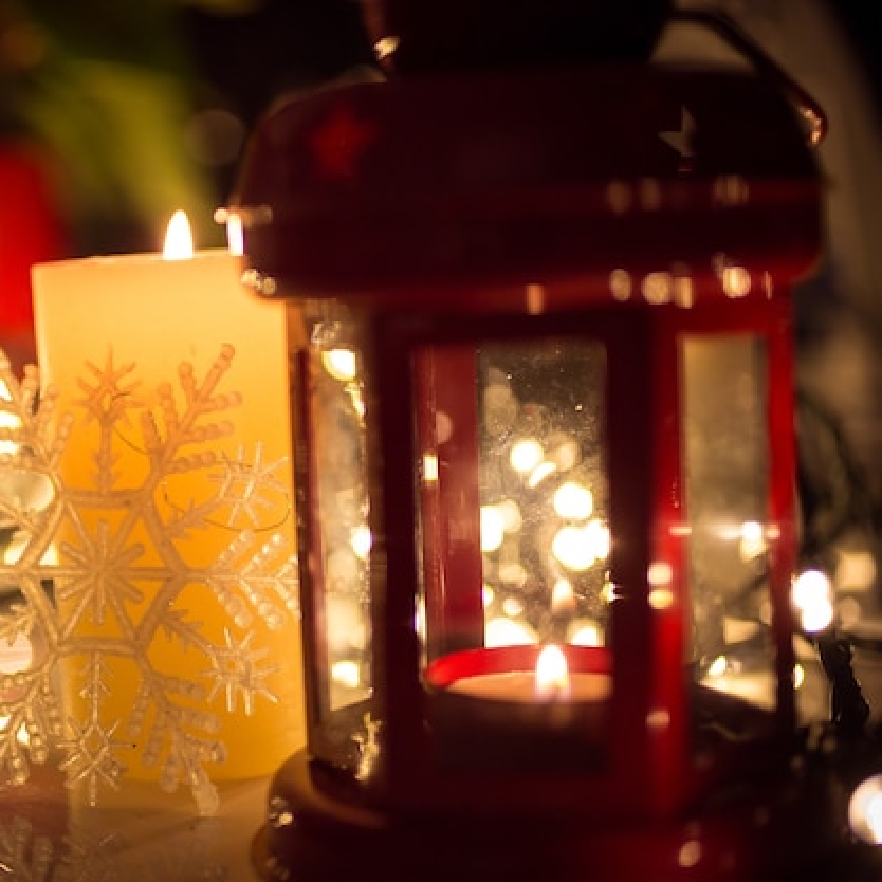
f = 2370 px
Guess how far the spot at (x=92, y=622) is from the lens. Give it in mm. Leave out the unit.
560
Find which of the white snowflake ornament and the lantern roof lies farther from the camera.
white snowflake ornament
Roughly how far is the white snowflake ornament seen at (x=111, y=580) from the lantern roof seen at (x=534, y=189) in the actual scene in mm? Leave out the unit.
152
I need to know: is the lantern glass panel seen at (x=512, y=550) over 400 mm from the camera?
Yes
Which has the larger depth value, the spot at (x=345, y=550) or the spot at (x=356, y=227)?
spot at (x=345, y=550)
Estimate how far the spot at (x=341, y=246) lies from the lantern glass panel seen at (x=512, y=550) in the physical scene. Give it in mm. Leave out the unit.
104
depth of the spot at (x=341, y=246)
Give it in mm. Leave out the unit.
473
